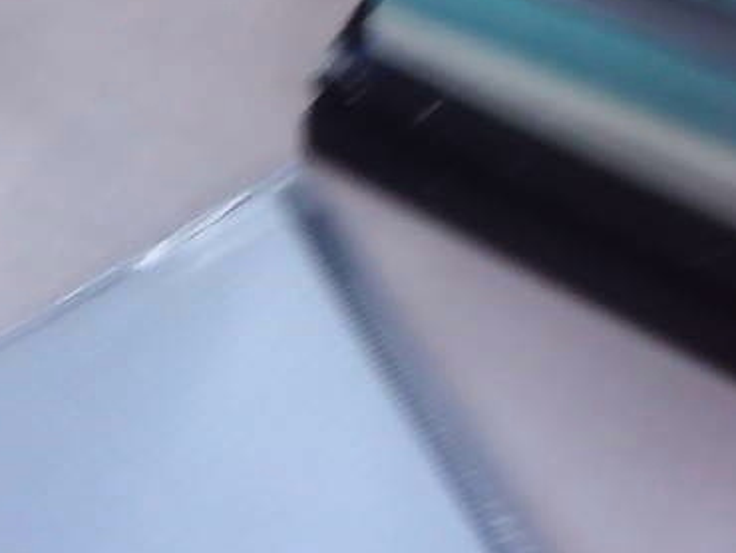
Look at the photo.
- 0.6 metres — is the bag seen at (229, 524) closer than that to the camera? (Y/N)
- Y
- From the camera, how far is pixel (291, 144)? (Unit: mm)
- 451 millimetres
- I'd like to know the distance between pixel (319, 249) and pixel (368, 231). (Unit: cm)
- 2.5 centimetres
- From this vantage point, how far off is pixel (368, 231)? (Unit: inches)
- 16.8 inches
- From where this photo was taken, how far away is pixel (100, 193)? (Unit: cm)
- 44.6 centimetres
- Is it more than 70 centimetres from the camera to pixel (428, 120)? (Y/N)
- N
